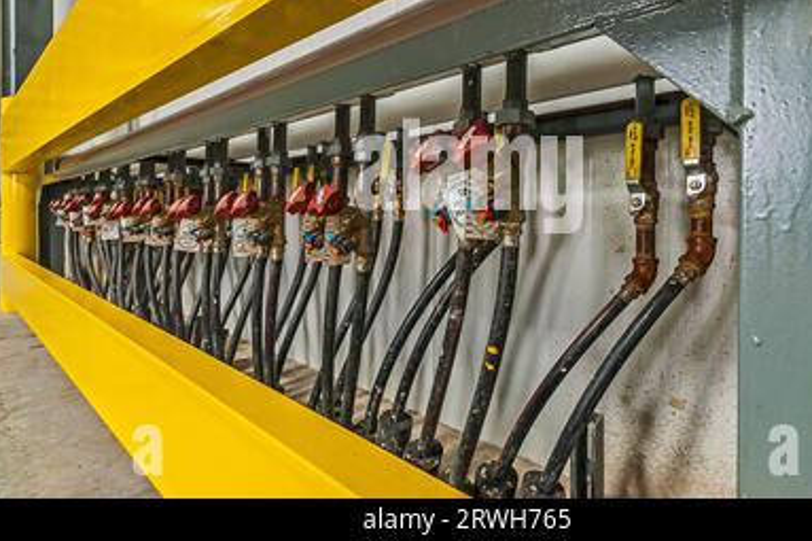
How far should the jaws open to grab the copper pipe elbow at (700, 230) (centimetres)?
around 4.0 cm
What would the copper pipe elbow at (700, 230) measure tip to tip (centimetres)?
around 18.8 cm
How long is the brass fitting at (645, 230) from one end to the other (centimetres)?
around 24.7 cm
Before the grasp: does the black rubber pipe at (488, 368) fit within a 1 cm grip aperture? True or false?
false
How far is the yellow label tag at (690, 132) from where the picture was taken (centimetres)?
around 82.2 cm
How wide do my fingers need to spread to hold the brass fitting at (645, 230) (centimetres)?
around 3.3 cm
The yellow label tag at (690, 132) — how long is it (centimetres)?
around 9.1 cm
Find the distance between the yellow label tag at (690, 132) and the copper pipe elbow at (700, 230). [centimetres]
around 15.3 cm
